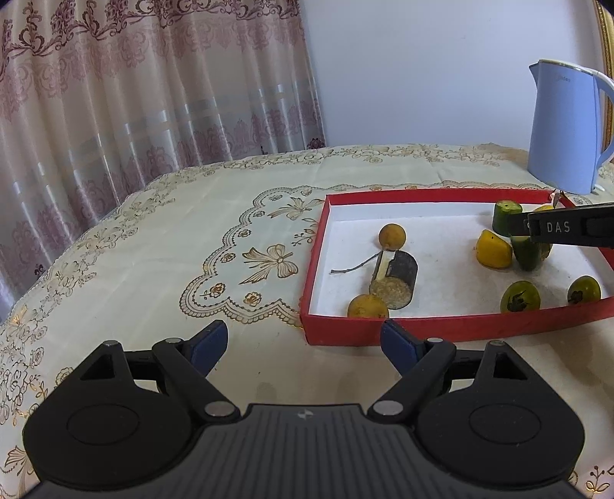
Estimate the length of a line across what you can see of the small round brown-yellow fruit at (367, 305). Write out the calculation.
True size ≈ 2.7 cm
Endpoints: (348, 305), (386, 306)
Apparent size = √((386 - 348)² + (306 - 305)²) = 38 px
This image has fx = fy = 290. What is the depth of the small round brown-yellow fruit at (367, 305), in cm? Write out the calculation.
Distance = focal length × true size / apparent size = 290 × 2.7 / 38 = 20.6 cm
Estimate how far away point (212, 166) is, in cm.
68.6
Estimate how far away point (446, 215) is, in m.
0.311
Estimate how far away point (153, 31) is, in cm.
59.5
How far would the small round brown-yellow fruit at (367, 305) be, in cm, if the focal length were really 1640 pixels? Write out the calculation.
Distance = focal length × true size / apparent size = 1640 × 2.7 / 38 = 116.5 cm
